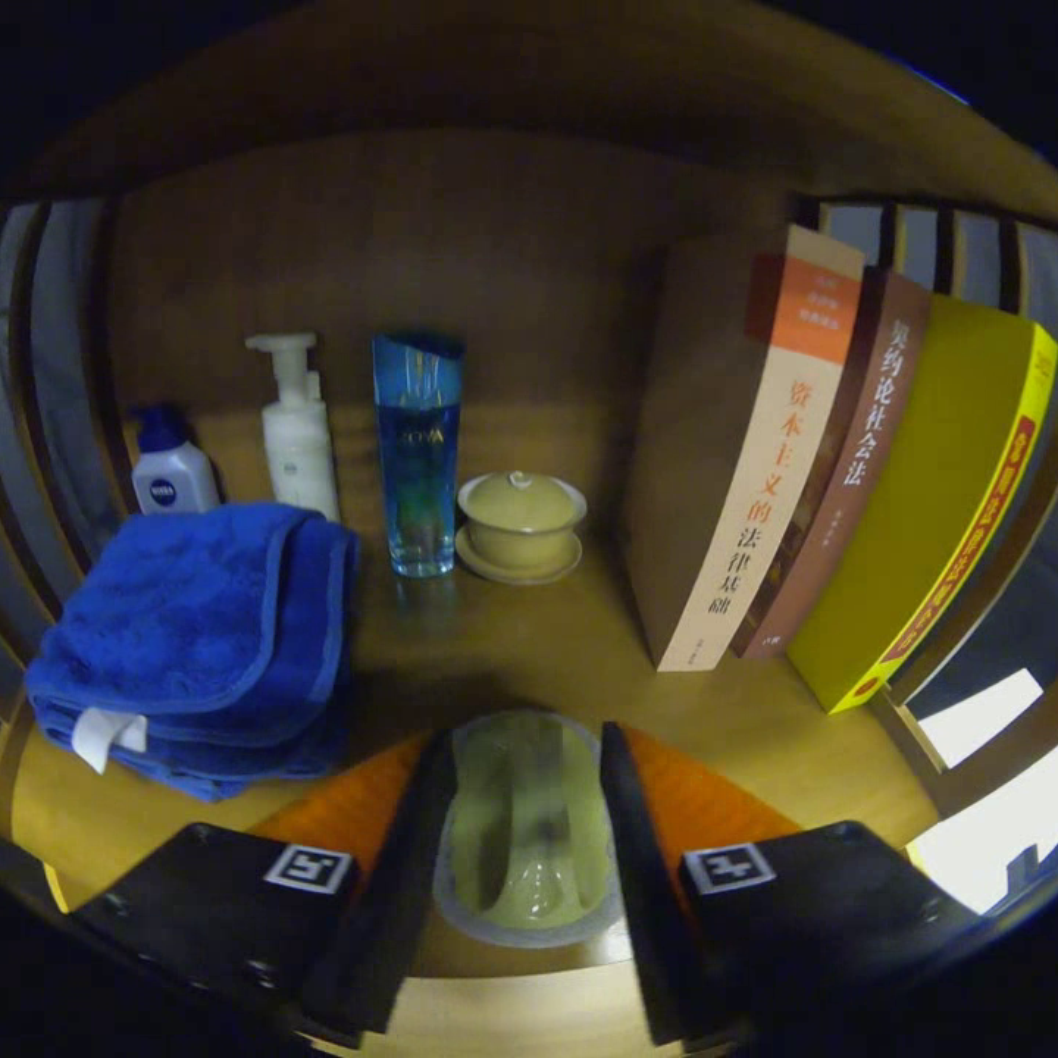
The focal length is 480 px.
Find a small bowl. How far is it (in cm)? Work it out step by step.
Location: (523, 509)
Edges: (469, 522), (579, 522)
Apparent span = 579 - 469 = 110 px
Actual span ≈ 7.5 cm
Depth = focal length · actual span / apparent span = 480 · 7.5 / 110 = 32.7 cm
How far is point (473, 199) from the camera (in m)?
0.248
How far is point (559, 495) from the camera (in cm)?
34.7
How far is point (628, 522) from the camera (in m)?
0.392
